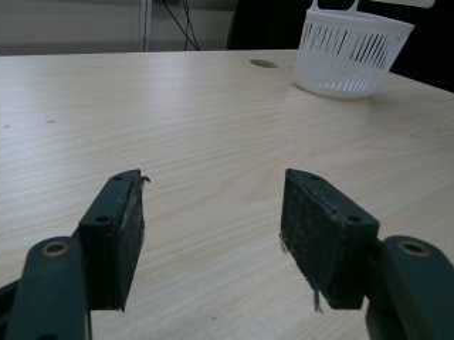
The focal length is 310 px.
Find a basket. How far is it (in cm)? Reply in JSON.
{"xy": [352, 43], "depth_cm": 36.7}
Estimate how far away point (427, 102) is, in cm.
47.3
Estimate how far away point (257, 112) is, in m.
0.34
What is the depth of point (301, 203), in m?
0.09
